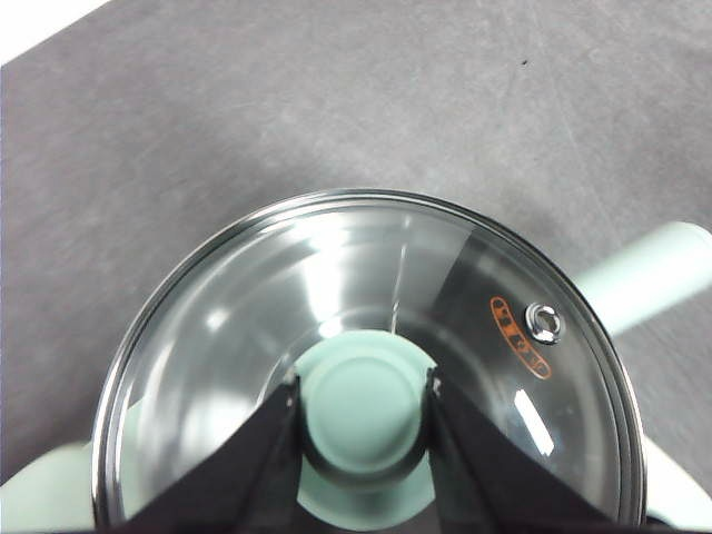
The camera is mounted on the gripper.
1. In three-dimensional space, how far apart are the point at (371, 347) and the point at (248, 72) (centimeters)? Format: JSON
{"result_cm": 34.5}
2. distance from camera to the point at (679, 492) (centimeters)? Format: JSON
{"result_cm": 23.3}
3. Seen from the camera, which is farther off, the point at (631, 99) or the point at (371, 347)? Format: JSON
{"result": "point at (631, 99)"}
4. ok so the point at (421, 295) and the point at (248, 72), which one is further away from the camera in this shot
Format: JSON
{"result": "point at (248, 72)"}
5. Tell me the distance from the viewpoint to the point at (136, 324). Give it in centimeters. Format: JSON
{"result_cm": 15.8}
